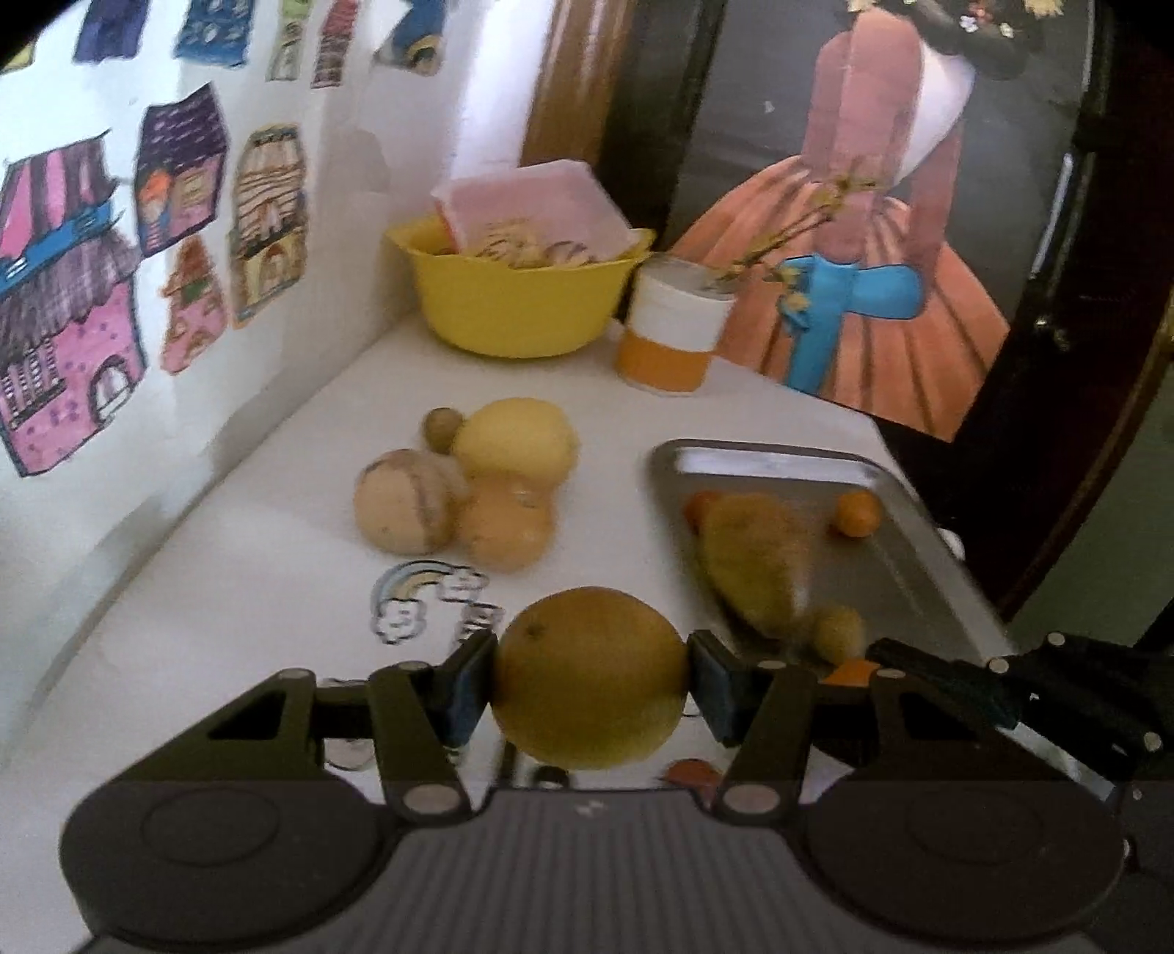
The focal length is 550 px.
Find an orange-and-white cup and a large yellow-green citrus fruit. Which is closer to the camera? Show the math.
Orange-and-white cup: at (671, 330), depth ≈ 40.7 cm
Large yellow-green citrus fruit: at (591, 674), depth ≈ 11.0 cm
Depths: 11.0 < 40.7
Closer to the camera: large yellow-green citrus fruit
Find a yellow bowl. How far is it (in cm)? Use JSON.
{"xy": [514, 307], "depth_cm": 36.9}
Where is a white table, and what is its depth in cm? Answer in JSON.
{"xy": [257, 558], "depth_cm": 21.7}
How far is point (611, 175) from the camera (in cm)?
63.9
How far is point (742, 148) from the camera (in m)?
0.592
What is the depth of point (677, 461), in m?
0.350
